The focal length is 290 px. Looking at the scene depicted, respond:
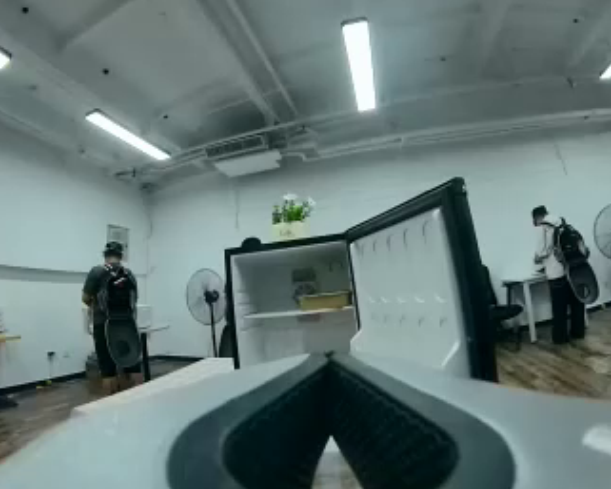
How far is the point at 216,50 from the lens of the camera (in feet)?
7.567

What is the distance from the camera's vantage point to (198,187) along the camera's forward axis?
4.654m

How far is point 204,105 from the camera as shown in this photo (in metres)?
3.423

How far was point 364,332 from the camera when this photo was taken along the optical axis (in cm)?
72.4

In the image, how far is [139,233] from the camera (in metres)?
4.683

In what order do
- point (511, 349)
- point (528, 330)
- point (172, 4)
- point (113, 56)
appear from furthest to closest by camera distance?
point (528, 330) > point (511, 349) > point (113, 56) > point (172, 4)

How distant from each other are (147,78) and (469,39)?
3.886m

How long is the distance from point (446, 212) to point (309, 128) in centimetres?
319.9

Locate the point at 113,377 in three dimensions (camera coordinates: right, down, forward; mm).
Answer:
(-1857, 1321, 2407)

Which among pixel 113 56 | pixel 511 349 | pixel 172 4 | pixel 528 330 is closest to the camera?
pixel 172 4

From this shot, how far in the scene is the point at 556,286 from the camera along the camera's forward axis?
2.651 m

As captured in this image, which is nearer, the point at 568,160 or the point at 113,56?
the point at 113,56

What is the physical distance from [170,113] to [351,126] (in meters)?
2.571

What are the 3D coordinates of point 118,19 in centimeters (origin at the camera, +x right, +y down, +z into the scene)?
(-173.5, -200.6, 190.6)

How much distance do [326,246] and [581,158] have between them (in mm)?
4991

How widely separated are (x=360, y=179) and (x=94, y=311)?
3.603 meters

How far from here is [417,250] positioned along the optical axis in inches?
20.74

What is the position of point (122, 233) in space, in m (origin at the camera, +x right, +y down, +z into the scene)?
(-3.009, -0.145, 4.305)

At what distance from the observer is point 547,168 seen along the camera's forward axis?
3.384 metres

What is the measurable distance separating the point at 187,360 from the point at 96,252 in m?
2.204

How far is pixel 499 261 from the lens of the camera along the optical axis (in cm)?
346.3

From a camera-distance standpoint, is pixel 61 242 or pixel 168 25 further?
pixel 61 242

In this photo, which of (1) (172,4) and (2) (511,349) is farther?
(2) (511,349)
